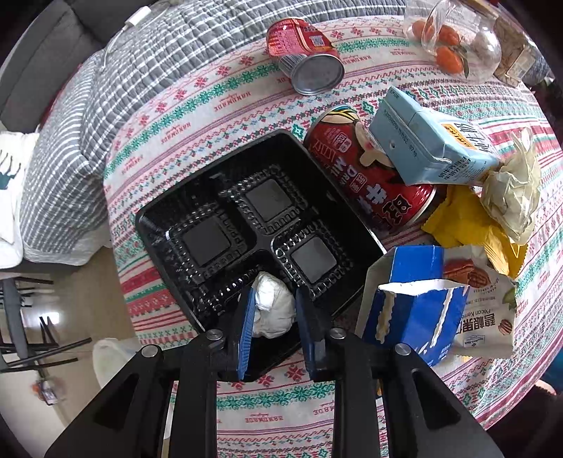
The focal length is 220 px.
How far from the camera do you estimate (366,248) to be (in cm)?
12.0

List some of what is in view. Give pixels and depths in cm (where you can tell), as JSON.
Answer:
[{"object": "pecan snack bag", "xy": [486, 317]}, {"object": "black plastic tray", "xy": [197, 197], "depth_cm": 12.8}, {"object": "torn blue box", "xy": [415, 310], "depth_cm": 7.1}, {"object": "pale blue milk carton", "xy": [433, 148], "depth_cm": 7.3}, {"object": "red drink can", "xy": [366, 176], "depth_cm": 11.4}, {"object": "white crumpled tissue ball", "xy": [274, 310], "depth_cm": 11.3}]

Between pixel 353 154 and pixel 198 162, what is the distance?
14.1cm

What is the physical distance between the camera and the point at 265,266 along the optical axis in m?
0.128

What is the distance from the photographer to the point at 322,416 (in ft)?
0.469

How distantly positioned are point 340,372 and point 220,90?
0.252 meters

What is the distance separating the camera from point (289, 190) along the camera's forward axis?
138 millimetres

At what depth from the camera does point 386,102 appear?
0.290 feet

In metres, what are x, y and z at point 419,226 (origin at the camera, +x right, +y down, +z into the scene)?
(0.115, -0.008, 0.144)

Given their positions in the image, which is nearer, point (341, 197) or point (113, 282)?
point (341, 197)

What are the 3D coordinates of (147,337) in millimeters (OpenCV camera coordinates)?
(-143, 112, 192)

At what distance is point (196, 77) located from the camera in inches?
7.52

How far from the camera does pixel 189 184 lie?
11.9 centimetres

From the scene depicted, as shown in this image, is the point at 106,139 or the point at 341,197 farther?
the point at 106,139

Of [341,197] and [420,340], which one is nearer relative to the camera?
[420,340]

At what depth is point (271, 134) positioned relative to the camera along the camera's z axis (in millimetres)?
129

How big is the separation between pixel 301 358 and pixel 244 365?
10.2cm

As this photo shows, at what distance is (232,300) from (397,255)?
0.320 ft
